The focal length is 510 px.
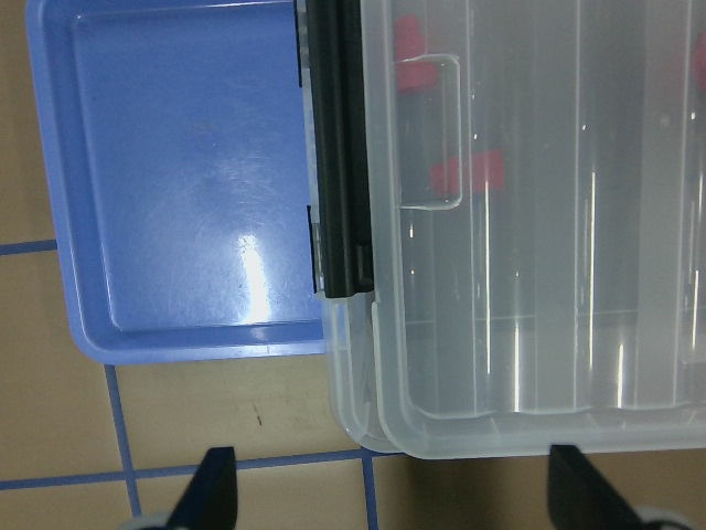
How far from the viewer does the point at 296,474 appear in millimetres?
510

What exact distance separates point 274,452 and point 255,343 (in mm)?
121

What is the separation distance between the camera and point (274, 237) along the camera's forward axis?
18.58 inches

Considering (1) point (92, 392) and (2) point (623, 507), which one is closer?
(2) point (623, 507)

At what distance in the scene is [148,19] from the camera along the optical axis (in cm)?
44.2

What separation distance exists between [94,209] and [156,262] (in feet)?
0.24

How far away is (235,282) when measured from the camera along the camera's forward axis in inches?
18.85

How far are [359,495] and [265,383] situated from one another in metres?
0.15

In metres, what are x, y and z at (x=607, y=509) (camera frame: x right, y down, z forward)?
(0.055, 0.054, 0.112)

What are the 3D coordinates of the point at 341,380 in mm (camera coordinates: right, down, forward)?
(-10, 71, 312)

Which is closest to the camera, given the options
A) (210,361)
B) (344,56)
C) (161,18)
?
(344,56)

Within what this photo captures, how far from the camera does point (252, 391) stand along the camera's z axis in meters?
0.50

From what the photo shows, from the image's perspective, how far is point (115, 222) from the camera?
1.546 ft

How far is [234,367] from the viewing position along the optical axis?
19.41 inches

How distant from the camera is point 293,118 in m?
0.45

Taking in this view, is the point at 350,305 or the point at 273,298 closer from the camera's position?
the point at 350,305

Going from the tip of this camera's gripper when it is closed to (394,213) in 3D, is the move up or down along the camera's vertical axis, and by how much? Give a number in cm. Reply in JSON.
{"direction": "up", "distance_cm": 8.9}

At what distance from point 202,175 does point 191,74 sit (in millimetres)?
87

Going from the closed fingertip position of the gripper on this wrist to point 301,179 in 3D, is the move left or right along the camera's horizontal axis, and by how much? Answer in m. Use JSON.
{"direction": "left", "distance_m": 0.063}

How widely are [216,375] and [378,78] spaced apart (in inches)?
13.03

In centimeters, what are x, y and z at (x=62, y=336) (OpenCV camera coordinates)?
(-28.4, 6.9, 48.9)

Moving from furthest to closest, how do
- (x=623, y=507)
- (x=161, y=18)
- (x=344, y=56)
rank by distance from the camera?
1. (x=161, y=18)
2. (x=344, y=56)
3. (x=623, y=507)

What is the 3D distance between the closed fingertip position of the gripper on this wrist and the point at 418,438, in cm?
16.5

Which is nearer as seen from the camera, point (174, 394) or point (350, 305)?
point (350, 305)

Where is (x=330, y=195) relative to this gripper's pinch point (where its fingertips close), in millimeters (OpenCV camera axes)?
(-27, -98, 131)

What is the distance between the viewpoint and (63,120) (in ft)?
1.45

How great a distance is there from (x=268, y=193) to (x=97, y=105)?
17.0cm
